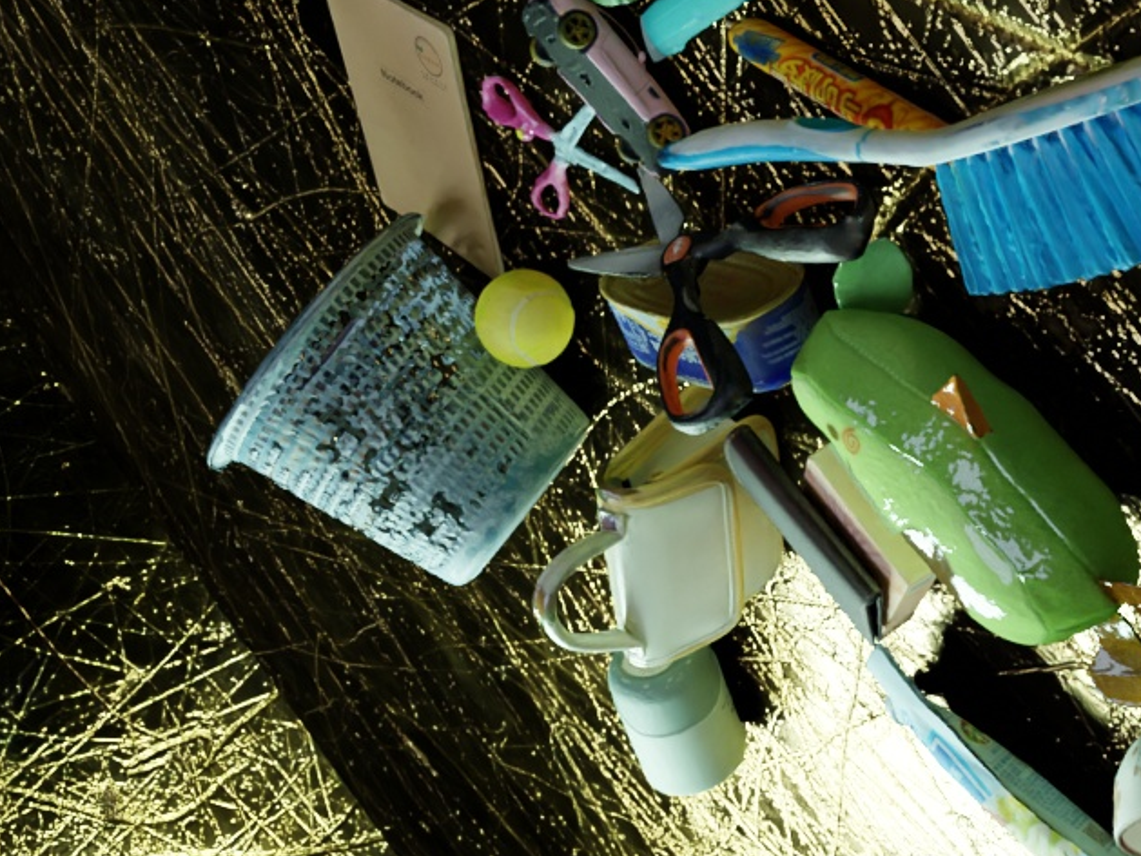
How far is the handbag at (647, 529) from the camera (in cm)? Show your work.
Edges: (753, 416), (609, 654)
Actual size ≈ 16.7 cm
Size in the image = √((753 - 609)² + (654 - 416)²) = 278 px
Focal length ≈ 1660 px
Depth = focal length · actual size / size in the image = 1660 · 16.7 / 278 = 99.7 cm
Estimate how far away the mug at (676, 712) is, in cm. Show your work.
Edges: (621, 655), (675, 795)
Actual size ≈ 11.4 cm
Size in the image = √((675 - 621)² + (795 - 655)²) = 150 px
Depth = focal length · actual size / size in the image = 1660 · 11.4 / 150 = 126.2 cm
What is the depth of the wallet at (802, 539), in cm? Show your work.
Edges: (727, 433), (882, 627)
Actual size ≈ 13.6 cm
Size in the image = √((882 - 727)² + (627 - 433)²) = 248 px
Depth = focal length · actual size / size in the image = 1660 · 13.6 / 248 = 91.0 cm
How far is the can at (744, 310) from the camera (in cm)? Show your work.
Edges: (609, 310), (820, 310)
Actual size ≈ 11.4 cm
Size in the image = 820 - 609 = 211 px
Depth = focal length · actual size / size in the image = 1660 · 11.4 / 211 = 89.7 cm
